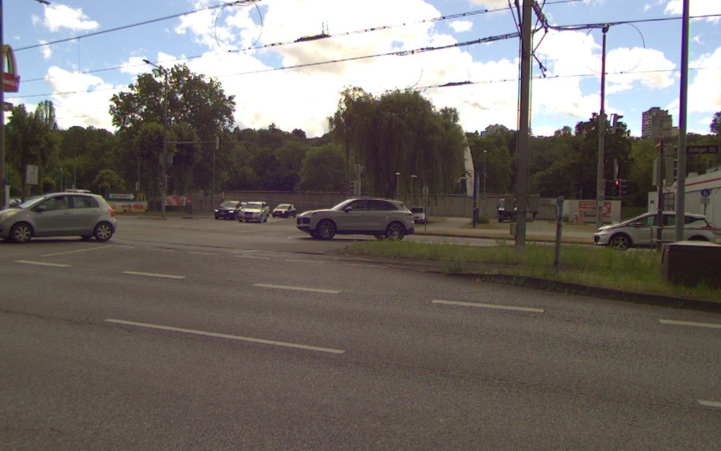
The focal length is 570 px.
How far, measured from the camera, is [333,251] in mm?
15280

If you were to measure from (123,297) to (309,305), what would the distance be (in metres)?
2.71

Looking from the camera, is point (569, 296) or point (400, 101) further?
point (400, 101)

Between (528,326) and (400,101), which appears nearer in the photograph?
(528,326)

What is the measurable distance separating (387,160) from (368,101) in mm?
6325

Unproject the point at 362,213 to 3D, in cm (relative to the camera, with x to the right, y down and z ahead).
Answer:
(4, -45, 2320)

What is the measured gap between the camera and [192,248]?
49.5 feet

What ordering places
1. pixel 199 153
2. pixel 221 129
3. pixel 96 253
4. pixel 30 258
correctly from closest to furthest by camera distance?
pixel 30 258 < pixel 96 253 < pixel 199 153 < pixel 221 129

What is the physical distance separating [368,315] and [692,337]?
3.64 meters

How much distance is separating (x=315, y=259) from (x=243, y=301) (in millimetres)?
5334

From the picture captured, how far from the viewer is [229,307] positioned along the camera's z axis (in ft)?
24.5

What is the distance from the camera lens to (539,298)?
898cm

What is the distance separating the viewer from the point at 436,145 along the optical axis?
6139cm

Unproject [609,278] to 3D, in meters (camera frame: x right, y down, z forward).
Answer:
(4.11, 0.84, 10.13)

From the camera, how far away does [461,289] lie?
376 inches

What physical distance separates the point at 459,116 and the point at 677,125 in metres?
55.1

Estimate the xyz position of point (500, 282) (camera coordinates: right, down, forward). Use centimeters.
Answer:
(244, 96, 1045)

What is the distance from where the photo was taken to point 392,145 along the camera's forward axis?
196ft

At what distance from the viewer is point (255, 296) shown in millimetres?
8289

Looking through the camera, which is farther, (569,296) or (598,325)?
(569,296)

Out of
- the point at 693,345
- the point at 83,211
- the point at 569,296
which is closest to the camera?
the point at 693,345

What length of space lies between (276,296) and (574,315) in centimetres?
413

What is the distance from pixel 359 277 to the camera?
1055 centimetres
